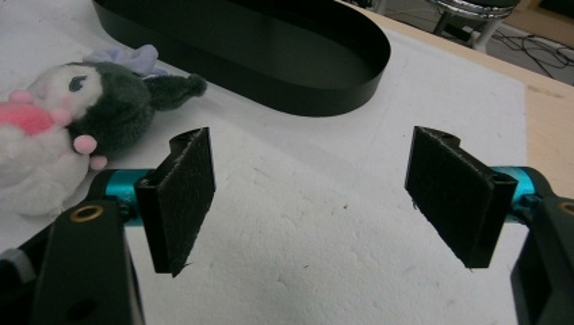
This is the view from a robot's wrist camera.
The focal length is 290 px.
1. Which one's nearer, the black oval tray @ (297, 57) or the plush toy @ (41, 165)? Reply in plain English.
Of the black oval tray @ (297, 57) and the plush toy @ (41, 165), nearest the camera position is the plush toy.
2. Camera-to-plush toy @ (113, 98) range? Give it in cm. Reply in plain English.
The range from the camera to the plush toy @ (113, 98) is 16.1 centimeters.
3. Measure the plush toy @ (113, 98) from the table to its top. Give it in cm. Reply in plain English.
The plush toy @ (113, 98) rises 5.5 centimeters from the table.
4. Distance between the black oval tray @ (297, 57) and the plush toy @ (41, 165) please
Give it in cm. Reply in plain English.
The distance separating the black oval tray @ (297, 57) and the plush toy @ (41, 165) is roughly 22.3 centimeters.
